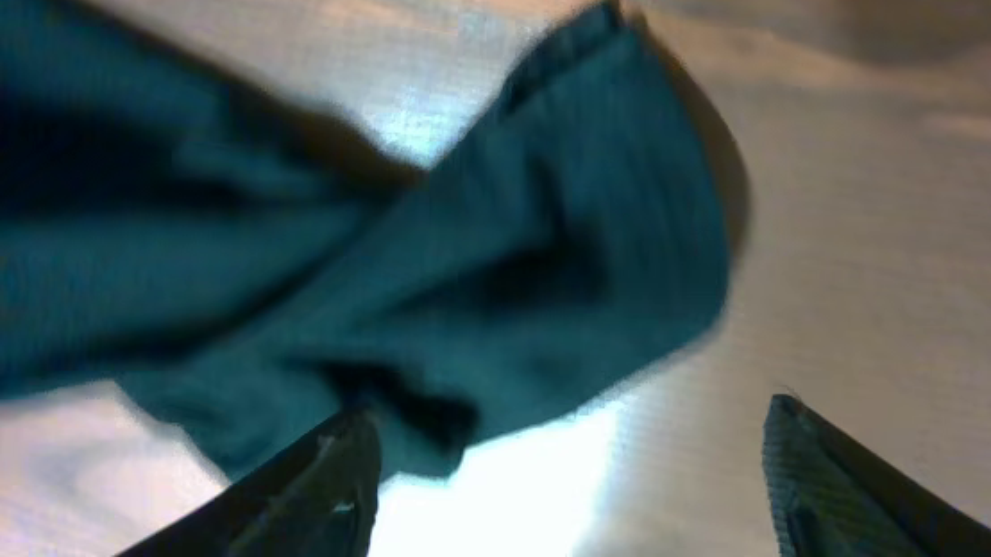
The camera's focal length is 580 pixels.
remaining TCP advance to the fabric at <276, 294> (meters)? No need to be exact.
Around 0.10 m
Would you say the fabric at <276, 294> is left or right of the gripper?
Left
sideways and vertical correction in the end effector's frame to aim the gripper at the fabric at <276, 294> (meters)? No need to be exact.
Left by 0.10 m, then down by 0.03 m
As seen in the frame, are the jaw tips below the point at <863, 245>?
Yes
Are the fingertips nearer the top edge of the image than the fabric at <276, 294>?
No
